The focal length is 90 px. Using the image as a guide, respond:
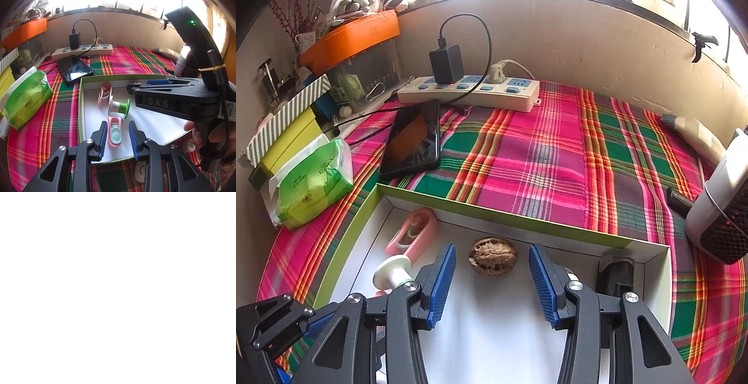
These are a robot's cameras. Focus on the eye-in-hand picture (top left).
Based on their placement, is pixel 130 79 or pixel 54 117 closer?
pixel 54 117

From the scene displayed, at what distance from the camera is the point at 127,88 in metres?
0.17

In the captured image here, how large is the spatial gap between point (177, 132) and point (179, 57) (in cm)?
24.1

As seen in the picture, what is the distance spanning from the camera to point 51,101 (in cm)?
15.7

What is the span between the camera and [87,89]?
0.598 ft

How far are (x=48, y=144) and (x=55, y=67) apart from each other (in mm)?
246

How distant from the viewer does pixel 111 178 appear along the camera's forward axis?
9.2 cm

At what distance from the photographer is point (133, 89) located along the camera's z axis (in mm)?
138

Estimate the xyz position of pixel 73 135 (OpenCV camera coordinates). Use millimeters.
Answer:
(-70, 56, 125)

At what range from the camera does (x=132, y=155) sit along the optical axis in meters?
0.12

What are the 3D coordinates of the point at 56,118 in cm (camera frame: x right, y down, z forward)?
(-11.4, 3.3, 13.8)

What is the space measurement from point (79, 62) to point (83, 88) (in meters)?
0.13

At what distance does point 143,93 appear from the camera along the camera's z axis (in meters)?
0.08

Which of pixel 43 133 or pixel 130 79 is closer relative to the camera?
pixel 43 133

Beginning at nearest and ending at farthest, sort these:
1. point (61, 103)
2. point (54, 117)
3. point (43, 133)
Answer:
point (43, 133), point (54, 117), point (61, 103)

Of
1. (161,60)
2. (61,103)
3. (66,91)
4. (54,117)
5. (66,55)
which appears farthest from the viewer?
(161,60)

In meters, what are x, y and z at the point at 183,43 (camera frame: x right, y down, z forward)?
(0.497, -0.433, 0.445)

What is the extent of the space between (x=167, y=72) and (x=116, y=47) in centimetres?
27.4

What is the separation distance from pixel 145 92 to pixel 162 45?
59.4 centimetres

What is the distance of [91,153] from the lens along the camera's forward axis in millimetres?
67

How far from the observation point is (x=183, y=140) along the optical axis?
13.5cm

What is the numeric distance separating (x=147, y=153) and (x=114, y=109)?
86 mm
